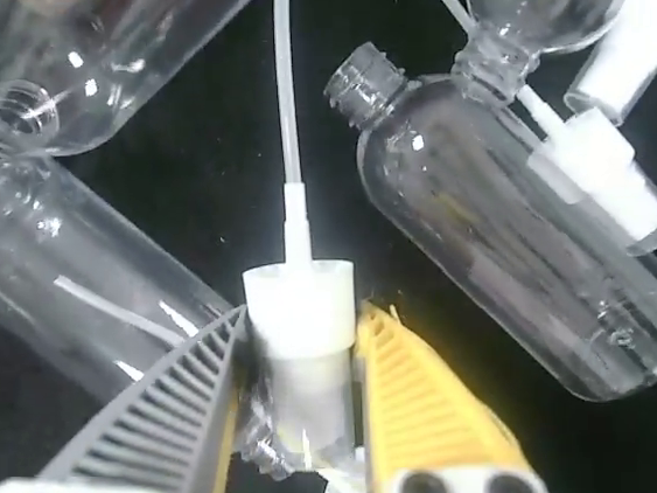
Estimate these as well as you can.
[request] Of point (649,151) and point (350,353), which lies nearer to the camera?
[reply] Point (350,353)
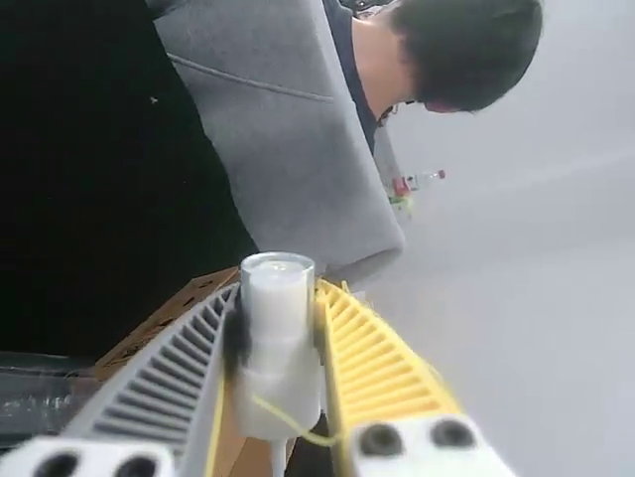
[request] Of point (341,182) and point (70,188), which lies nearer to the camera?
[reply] Point (70,188)
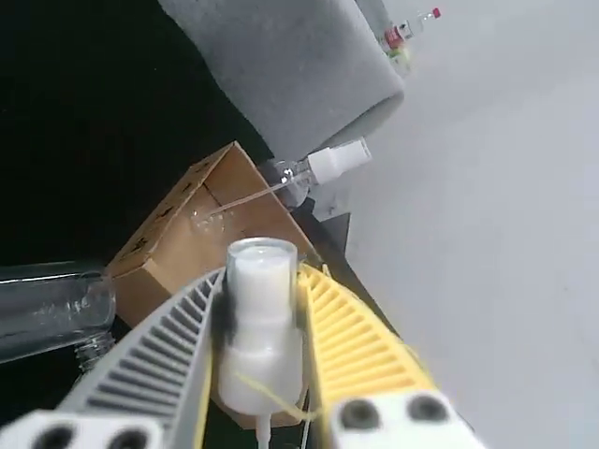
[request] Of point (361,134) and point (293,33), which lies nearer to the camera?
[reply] Point (293,33)
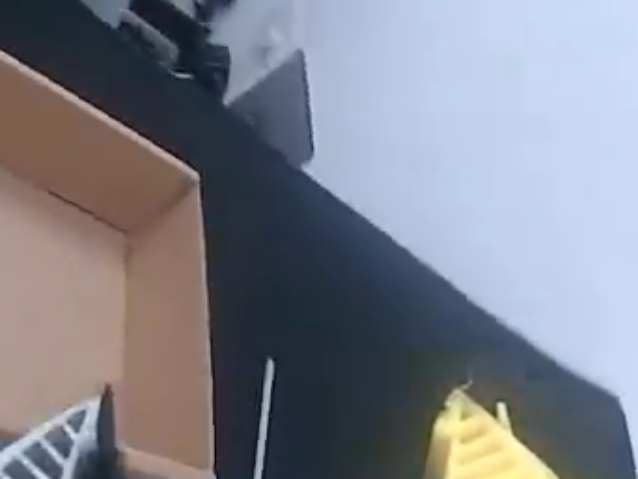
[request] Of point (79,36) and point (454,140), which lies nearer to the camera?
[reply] Point (79,36)
